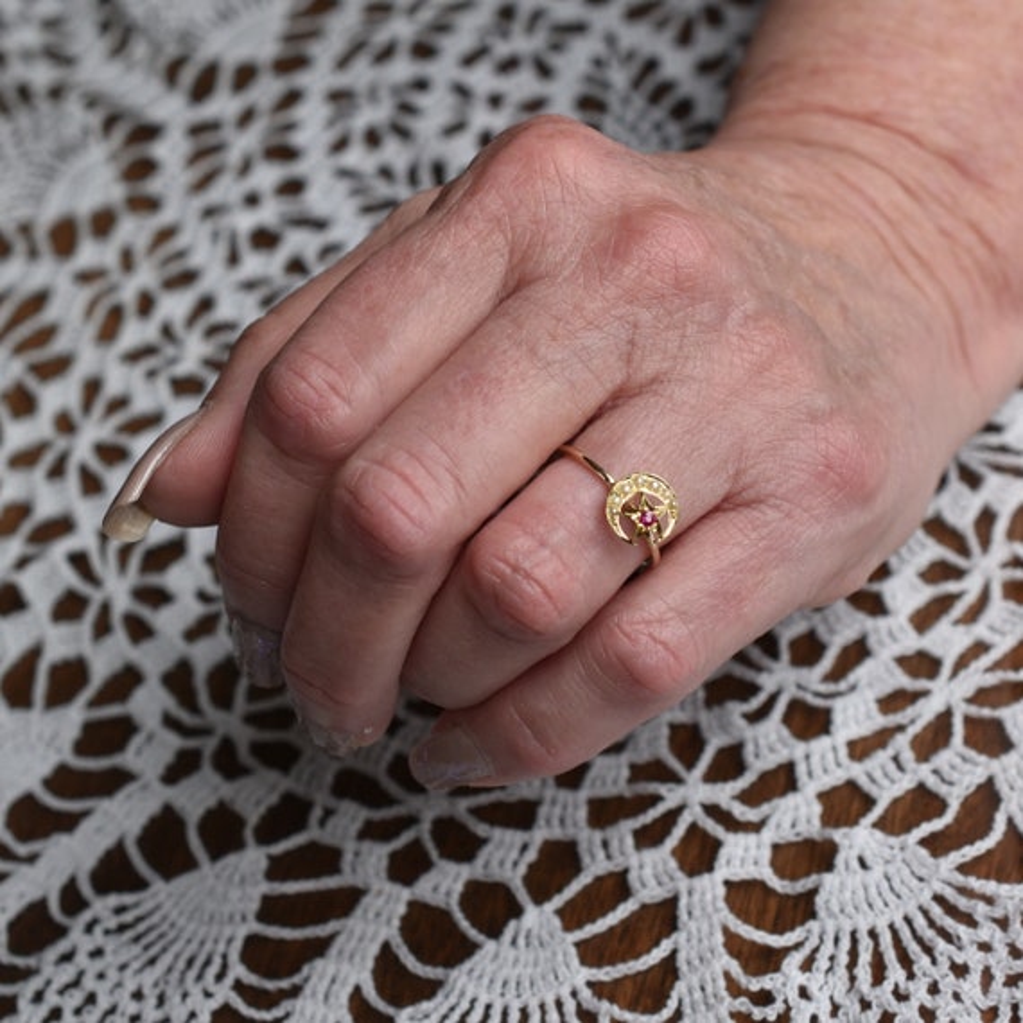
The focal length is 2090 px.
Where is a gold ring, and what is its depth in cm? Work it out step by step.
Location: (634, 505)
Opposite edges: (562, 444), (670, 535)
Size in the image = √((670 − 562)² + (535 − 444)²) = 141 px
Actual size ≈ 1.9 cm
Distance from the camera = focal length × actual size ÷ size in the image = 2090 × 1.9 ÷ 141 = 28.2 cm
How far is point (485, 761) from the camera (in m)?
0.31
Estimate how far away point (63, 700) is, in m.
0.36
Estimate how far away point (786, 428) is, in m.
0.31
